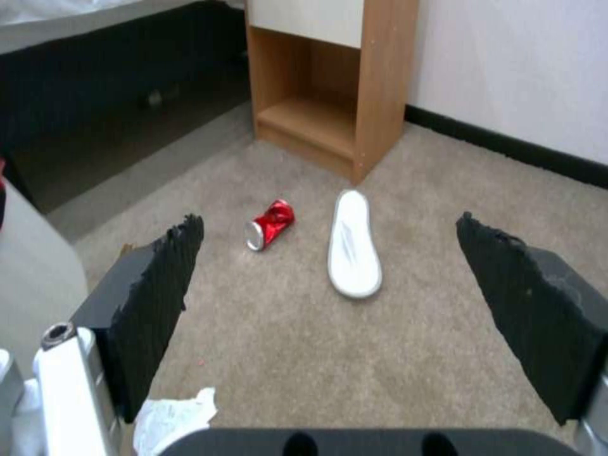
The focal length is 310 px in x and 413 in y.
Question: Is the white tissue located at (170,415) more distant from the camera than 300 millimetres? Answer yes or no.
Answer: Yes.

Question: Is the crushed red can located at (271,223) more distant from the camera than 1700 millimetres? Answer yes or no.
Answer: No.

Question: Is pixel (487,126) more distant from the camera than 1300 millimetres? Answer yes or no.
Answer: No.

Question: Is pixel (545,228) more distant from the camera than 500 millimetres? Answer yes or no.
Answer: Yes.

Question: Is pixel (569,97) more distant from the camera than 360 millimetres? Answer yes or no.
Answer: Yes.

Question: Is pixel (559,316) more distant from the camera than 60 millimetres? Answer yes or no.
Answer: Yes.

